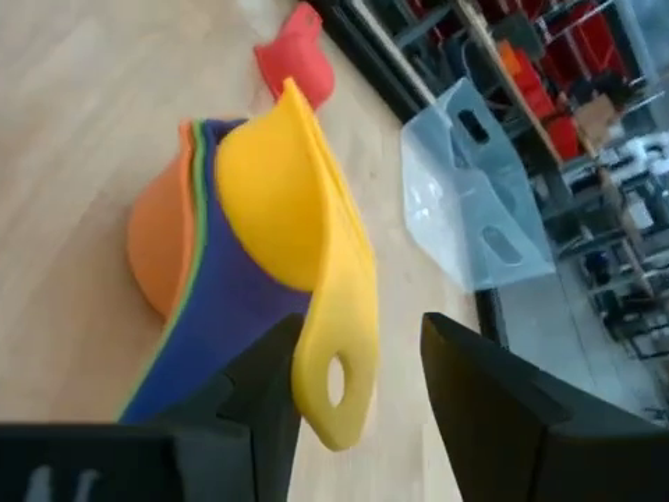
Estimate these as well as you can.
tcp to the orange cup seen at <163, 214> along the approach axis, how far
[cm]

5cm

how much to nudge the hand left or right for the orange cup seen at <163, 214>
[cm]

left 6cm

